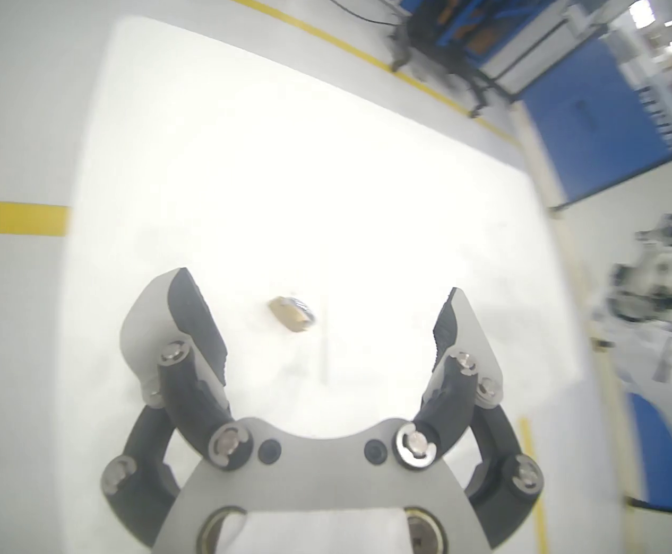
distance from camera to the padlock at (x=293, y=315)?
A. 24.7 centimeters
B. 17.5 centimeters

A

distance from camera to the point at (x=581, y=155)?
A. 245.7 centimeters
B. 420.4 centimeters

A

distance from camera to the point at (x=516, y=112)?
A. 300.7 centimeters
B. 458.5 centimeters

A

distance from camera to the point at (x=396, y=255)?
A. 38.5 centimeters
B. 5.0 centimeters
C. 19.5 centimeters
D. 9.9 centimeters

A

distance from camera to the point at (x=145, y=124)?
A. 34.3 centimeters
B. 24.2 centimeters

B

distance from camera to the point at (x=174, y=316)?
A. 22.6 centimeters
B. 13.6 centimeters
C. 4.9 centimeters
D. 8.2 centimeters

D

